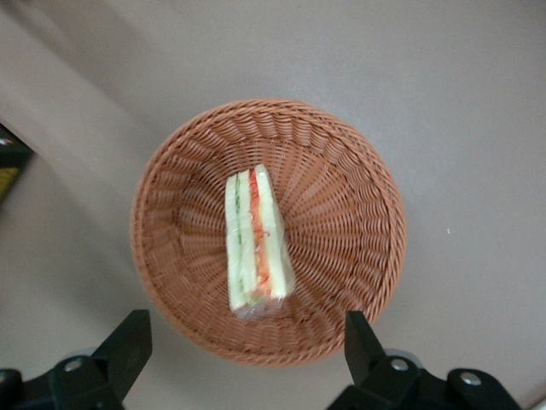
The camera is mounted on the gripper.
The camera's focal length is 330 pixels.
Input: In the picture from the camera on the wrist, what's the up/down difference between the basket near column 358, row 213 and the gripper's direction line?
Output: It's 11 mm up.
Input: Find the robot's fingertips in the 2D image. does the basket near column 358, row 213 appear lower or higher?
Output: The basket near column 358, row 213 is higher in the 2D image.
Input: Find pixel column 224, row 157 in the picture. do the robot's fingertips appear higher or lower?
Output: In the picture, the robot's fingertips appear lower than pixel column 224, row 157.
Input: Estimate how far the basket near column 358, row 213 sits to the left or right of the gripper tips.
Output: I'd say 108 mm right.
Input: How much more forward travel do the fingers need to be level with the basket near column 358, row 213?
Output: It's 218 mm.
